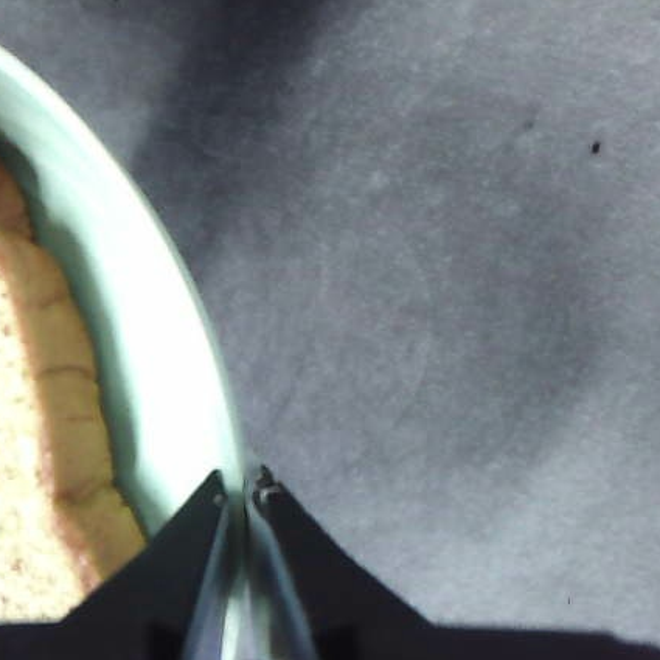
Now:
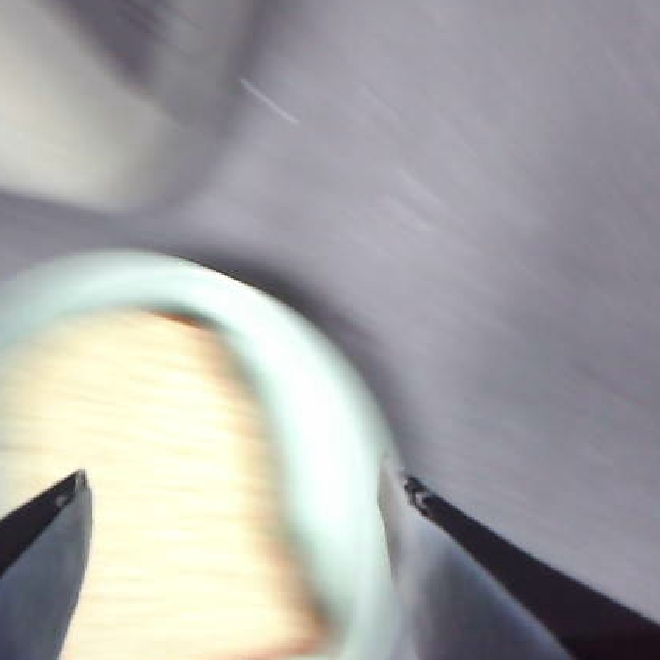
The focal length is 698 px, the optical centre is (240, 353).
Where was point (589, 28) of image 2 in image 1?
out of view
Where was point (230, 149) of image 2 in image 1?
out of view
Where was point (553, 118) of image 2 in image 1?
out of view
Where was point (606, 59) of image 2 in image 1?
out of view
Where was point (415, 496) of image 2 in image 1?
on the gripper
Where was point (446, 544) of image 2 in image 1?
on the gripper
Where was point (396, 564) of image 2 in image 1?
on the gripper
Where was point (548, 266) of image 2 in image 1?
out of view
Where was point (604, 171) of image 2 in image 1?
out of view
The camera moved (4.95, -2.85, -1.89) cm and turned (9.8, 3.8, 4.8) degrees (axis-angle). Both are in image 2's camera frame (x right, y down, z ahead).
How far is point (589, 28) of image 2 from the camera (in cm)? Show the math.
In image 1: out of view, so can't triangulate
Depth ≈ 27.5 cm
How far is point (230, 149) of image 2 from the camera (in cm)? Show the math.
In image 1: out of view, so can't triangulate
Depth ≈ 31.7 cm
